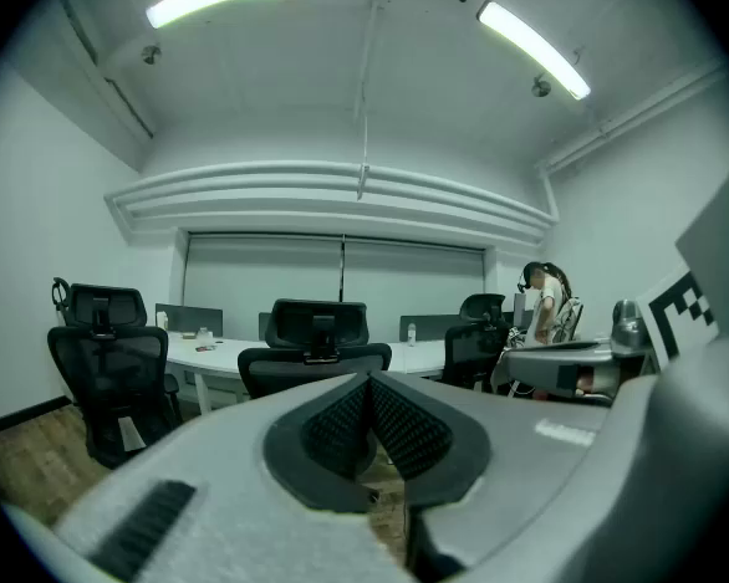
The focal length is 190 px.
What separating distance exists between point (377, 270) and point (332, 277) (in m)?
0.454

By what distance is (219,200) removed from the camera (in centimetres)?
135.2

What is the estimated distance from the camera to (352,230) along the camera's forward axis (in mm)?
1718

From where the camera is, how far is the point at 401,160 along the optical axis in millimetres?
1703

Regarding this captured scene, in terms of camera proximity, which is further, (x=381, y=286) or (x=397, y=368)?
(x=381, y=286)

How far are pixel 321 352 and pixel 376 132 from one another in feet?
7.281

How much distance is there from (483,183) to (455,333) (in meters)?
1.995

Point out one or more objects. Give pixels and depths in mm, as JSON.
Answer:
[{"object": "chair", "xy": [317, 342], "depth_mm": 489}]

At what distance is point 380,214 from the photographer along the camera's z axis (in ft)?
5.526

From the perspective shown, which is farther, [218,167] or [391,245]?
[391,245]

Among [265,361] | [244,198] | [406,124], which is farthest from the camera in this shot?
[406,124]

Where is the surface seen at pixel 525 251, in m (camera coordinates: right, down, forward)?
(2.106, -0.502, 1.994)

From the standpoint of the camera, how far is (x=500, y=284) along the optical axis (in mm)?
1896

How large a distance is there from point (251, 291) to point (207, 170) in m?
1.131

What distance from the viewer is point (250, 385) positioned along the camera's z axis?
518 mm

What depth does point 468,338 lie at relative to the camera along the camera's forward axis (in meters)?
0.996

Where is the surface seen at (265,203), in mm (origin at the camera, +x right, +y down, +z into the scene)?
(-888, -793, 1466)

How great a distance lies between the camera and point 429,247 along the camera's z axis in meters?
1.964
